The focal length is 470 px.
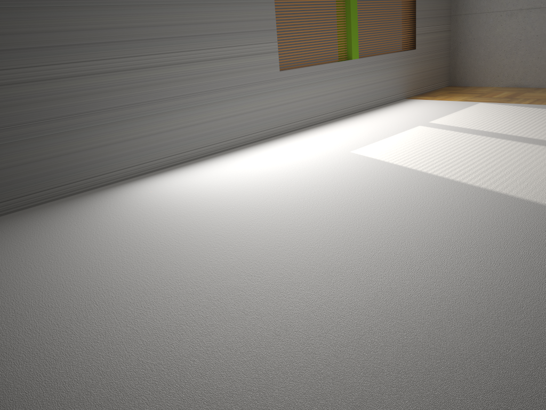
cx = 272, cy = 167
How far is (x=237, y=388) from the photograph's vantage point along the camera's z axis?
147 cm

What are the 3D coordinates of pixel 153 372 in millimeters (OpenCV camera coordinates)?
(-396, 683, 1568)

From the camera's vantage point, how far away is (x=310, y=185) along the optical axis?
10.9ft

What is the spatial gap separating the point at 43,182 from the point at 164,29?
1.55 m

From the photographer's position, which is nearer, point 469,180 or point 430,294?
point 430,294

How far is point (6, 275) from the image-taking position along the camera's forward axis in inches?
92.7

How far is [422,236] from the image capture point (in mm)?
2399

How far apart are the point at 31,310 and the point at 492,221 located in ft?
7.44

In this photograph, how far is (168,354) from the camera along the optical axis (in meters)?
1.66

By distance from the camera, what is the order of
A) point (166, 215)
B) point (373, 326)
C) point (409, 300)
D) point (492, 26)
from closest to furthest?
point (373, 326)
point (409, 300)
point (166, 215)
point (492, 26)

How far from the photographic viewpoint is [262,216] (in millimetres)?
2836

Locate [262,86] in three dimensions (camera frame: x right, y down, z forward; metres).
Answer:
(-0.11, -0.81, 4.76)

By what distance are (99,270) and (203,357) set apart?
0.94 m

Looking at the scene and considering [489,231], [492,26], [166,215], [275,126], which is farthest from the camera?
[492,26]

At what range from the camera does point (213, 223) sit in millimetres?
2786

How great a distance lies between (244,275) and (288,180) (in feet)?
4.64

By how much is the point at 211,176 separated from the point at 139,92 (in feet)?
2.97

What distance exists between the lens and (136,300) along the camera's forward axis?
2.02m

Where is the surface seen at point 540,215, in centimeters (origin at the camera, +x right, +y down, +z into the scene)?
(143, 26, 252)

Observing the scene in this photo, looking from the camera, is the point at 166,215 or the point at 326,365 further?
the point at 166,215

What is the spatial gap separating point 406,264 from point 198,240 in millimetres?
1103

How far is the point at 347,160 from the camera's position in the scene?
3.88m
